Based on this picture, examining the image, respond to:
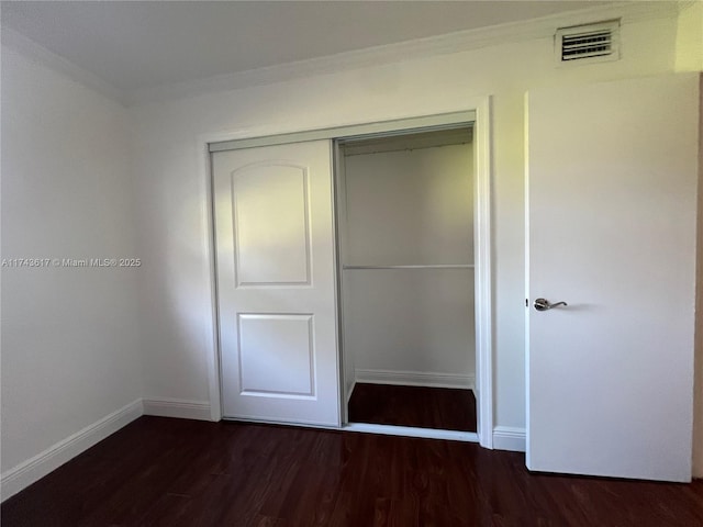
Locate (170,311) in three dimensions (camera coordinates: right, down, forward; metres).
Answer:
(-1.36, 0.36, 2.24)

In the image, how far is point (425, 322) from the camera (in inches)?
109

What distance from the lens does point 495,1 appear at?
147 cm

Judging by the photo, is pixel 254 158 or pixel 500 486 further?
pixel 254 158

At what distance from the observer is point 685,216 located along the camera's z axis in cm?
144

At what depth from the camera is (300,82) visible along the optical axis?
1951 mm

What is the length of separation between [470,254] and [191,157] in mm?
2374

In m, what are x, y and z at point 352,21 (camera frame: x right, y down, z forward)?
(0.00, -1.28, 1.57)

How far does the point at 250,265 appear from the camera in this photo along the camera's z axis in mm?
2133

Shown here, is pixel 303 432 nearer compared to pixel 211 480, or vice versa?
pixel 211 480

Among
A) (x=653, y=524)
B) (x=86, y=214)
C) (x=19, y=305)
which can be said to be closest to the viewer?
(x=653, y=524)

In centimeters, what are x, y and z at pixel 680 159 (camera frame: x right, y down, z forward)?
(159, -50, 143)

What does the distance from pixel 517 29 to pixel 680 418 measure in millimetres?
2198

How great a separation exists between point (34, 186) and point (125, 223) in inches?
22.4

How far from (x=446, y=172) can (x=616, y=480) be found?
2269 mm

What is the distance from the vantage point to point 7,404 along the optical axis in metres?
1.55

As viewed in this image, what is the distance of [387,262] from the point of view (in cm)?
279

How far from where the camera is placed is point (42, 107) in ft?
5.65

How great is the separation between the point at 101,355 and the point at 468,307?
284cm

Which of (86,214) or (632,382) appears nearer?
(632,382)

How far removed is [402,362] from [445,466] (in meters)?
1.15

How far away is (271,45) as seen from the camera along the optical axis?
174 centimetres

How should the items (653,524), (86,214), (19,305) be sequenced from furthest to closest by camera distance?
(86,214), (19,305), (653,524)
